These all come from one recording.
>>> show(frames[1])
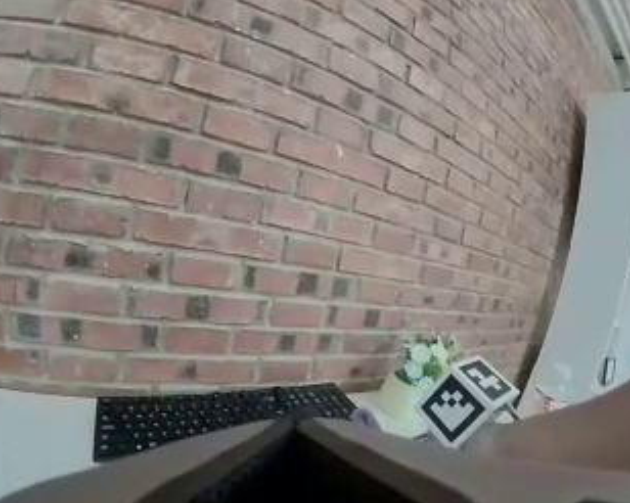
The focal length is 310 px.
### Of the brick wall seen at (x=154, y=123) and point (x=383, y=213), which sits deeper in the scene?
point (x=383, y=213)

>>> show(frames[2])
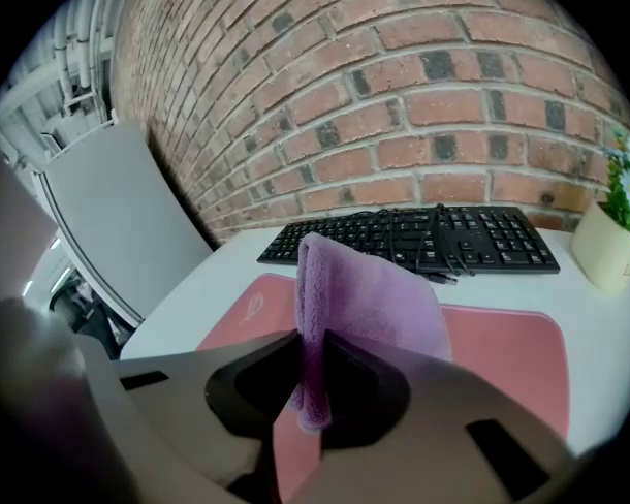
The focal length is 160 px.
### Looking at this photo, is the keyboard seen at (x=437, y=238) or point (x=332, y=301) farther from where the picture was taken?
the keyboard seen at (x=437, y=238)

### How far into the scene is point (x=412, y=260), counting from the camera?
153 millimetres

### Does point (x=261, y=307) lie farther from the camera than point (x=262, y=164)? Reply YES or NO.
NO

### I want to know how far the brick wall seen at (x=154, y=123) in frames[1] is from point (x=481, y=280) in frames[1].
914 millimetres

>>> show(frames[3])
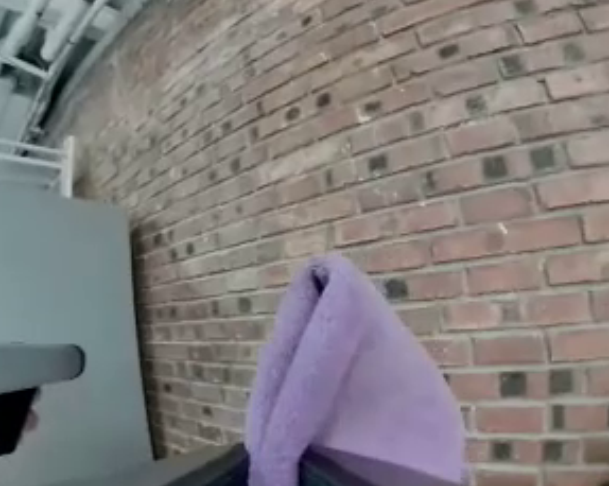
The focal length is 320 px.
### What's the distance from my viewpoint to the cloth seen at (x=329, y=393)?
95 millimetres

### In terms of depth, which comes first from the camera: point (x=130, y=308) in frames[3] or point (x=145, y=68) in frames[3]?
point (x=130, y=308) in frames[3]

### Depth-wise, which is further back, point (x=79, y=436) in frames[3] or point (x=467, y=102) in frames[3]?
point (x=79, y=436) in frames[3]

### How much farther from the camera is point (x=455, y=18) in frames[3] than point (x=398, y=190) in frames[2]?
310 millimetres

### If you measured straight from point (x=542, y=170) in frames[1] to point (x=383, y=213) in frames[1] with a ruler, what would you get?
805 millimetres

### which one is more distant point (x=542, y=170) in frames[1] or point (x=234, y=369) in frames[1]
point (x=542, y=170) in frames[1]

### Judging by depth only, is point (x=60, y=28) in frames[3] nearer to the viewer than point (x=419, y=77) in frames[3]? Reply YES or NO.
NO

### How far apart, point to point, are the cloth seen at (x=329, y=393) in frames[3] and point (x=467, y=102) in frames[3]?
602 millimetres

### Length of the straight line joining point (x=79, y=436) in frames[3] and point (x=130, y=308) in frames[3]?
402 millimetres

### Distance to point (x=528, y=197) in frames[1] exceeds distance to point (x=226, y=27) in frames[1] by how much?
531 millimetres

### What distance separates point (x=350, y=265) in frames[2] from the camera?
112 millimetres

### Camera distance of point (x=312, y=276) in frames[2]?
106 millimetres

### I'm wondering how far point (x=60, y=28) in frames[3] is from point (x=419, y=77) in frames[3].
1624 millimetres

